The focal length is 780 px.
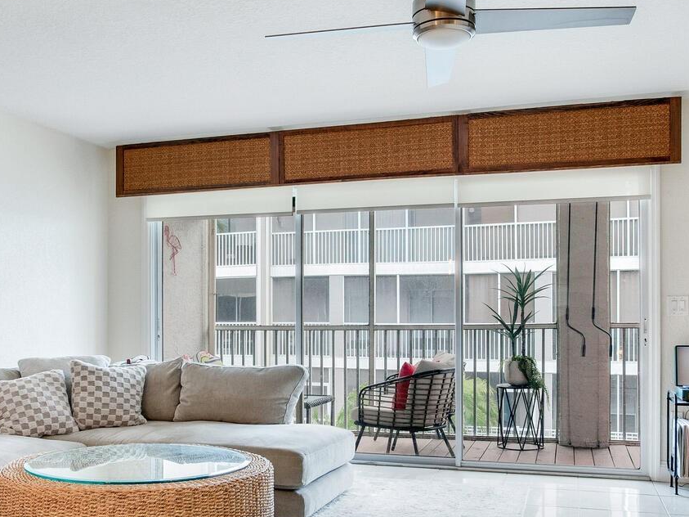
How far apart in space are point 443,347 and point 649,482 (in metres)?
1.66

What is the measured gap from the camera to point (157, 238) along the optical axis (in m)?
6.45

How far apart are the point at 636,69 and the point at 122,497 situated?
3701 mm

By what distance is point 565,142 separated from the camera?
17.8 feet

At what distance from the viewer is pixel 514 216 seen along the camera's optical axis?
18.9ft

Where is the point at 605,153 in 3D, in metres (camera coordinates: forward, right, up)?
(5.35, 1.68, 0.66)

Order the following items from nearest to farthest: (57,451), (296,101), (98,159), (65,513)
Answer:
(65,513), (57,451), (296,101), (98,159)

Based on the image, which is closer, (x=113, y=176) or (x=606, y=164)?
(x=606, y=164)

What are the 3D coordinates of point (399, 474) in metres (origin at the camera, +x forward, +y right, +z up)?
(5.36, 0.38, -1.49)

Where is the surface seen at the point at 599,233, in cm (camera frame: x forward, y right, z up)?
(566, 175, 16)

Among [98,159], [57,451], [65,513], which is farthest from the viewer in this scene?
[98,159]

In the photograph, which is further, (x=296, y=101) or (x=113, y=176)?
(x=113, y=176)

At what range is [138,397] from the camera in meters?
4.88

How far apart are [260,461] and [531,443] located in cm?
304

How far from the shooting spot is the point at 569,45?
14.0 ft

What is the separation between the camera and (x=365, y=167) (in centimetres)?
578

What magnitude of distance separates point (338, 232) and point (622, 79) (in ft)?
7.30

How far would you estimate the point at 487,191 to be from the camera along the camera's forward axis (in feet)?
18.5

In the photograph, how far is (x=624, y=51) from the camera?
4.39 m

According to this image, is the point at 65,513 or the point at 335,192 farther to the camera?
the point at 335,192

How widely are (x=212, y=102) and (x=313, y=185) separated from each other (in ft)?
3.56

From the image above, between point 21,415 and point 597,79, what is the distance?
12.8 ft

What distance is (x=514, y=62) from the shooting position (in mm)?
4524
